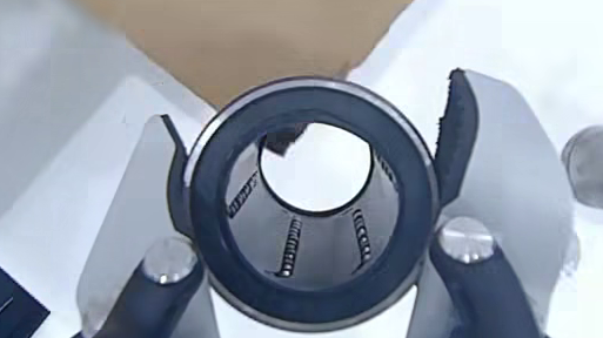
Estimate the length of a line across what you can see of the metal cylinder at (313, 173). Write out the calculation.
True size ≈ 4.7 cm
Edge pixels: (313, 78), (313, 331)
Size in pixels = 331 − 78 = 253 px
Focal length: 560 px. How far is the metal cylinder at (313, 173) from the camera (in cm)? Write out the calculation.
Depth = focal length × true size / size in pixels = 560 × 4.7 / 253 = 10.4 cm
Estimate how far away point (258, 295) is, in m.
0.101
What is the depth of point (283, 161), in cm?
33.9
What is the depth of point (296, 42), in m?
0.187
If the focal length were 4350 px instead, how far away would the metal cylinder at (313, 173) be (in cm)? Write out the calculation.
Depth = focal length × true size / size in pixels = 4350 × 4.7 / 253 = 80.8 cm
